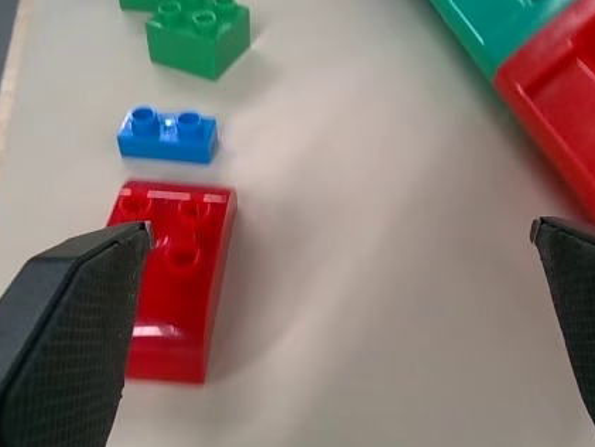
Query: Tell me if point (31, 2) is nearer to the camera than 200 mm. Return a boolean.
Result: false
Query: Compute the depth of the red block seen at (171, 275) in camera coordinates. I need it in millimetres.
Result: Its depth is about 149 mm.
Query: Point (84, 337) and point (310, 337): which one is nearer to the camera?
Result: Point (84, 337) is closer to the camera.
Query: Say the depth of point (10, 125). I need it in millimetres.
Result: Point (10, 125) sits about 208 mm away.
